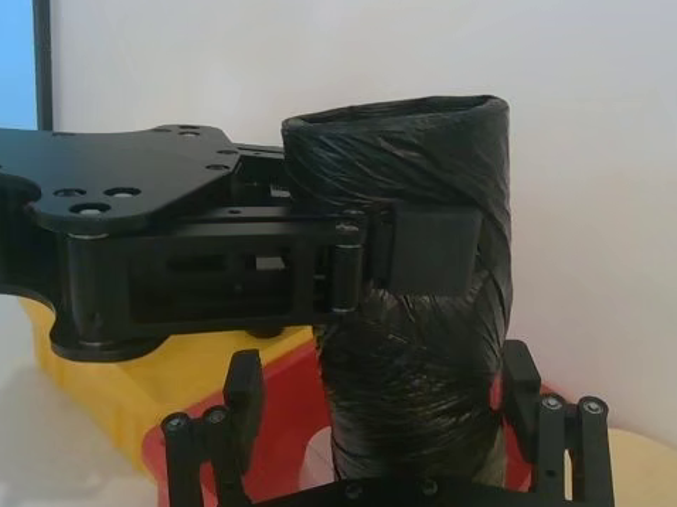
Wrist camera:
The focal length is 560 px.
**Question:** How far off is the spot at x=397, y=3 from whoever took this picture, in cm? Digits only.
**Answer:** 42.0

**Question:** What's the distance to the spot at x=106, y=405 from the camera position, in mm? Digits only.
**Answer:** 350

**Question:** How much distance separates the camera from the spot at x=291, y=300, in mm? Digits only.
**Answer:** 113

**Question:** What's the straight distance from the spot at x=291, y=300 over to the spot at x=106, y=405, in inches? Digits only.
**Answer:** 11.2

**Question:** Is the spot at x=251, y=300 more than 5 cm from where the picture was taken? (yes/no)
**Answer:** yes

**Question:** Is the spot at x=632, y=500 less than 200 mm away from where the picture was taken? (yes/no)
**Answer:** no

